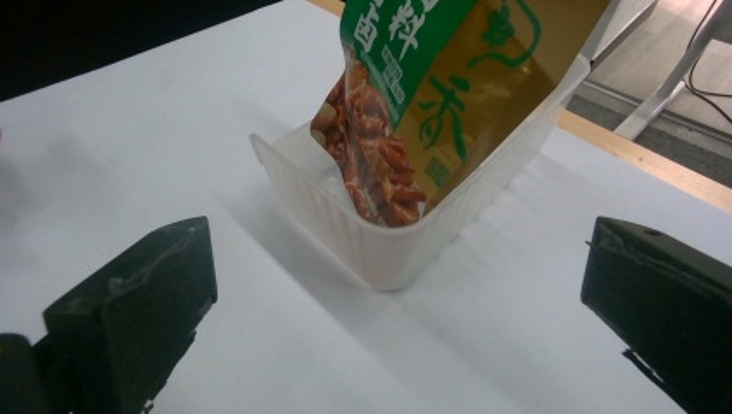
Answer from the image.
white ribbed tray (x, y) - (406, 233)
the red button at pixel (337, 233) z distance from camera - Not in the image.
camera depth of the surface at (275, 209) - 31.1cm.
